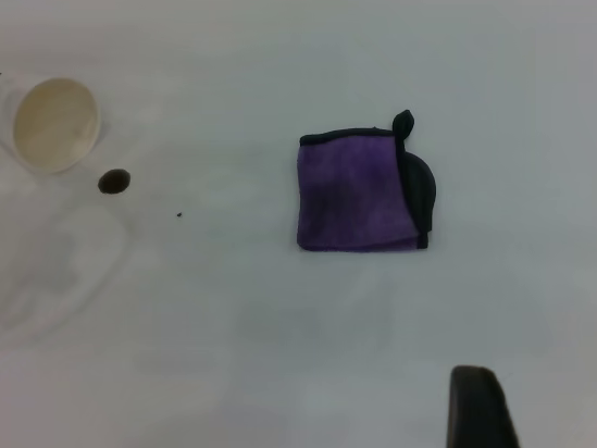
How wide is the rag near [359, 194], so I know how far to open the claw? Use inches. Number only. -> 4.8
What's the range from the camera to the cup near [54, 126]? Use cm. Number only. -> 63.3
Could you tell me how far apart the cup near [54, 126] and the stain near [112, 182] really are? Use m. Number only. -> 0.087
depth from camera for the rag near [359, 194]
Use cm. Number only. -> 57.7
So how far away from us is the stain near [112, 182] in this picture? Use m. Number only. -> 0.608
